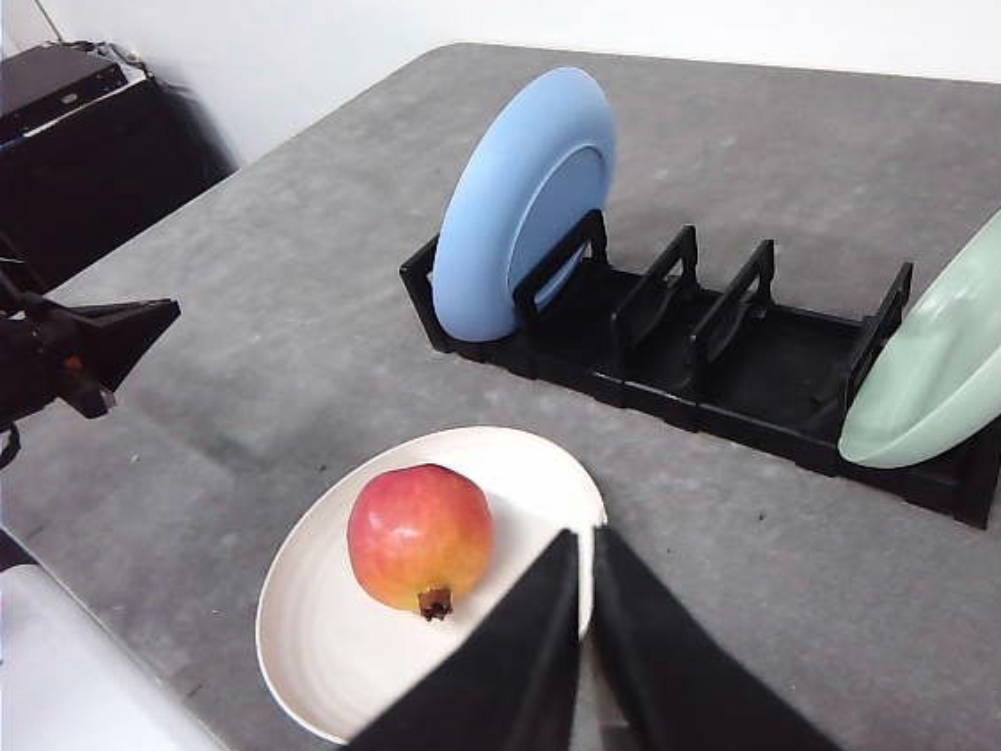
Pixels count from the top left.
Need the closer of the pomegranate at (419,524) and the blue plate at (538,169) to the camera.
That would be the pomegranate.
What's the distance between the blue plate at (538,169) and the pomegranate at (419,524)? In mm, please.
Roughly 220 mm.
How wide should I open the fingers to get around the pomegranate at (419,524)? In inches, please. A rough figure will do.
I'd say 3 in.
